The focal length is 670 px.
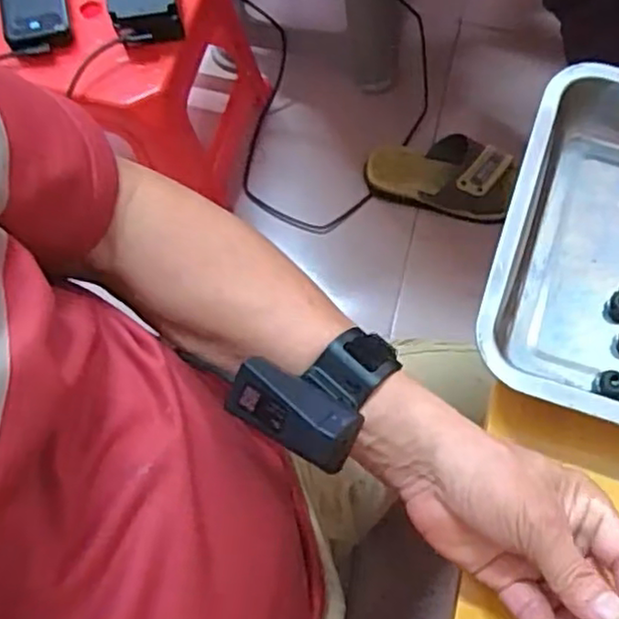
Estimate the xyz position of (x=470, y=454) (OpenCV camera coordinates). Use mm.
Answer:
(83, 75, 334)

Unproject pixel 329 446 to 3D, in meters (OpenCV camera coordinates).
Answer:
(0.011, 0.066, 0.320)

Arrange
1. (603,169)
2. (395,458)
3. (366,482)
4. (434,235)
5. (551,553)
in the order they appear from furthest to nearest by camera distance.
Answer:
(434,235)
(366,482)
(603,169)
(395,458)
(551,553)

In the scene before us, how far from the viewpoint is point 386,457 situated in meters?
0.359

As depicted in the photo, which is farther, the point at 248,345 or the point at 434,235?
the point at 434,235

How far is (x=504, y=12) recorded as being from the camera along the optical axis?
111.9 centimetres

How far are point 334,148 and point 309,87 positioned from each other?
14.3 centimetres

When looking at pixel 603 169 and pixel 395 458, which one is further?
pixel 603 169

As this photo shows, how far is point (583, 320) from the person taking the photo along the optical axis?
0.428 m

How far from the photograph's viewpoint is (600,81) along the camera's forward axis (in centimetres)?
44.8

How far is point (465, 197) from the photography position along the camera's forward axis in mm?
967

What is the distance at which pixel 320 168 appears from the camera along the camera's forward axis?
3.433 feet

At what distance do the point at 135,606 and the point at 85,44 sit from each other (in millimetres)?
709

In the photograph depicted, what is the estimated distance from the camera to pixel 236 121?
106.9 centimetres

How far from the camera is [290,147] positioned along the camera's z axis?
1.063 m

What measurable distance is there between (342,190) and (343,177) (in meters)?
0.021

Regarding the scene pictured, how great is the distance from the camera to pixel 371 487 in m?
0.553

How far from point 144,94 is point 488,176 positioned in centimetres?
48.7

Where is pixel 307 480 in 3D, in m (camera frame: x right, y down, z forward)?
(0.000, 0.127, 0.495)

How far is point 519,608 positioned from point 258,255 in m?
0.236

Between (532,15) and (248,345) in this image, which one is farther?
(532,15)

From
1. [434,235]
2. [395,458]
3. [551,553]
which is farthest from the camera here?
[434,235]

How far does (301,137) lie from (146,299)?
0.725m
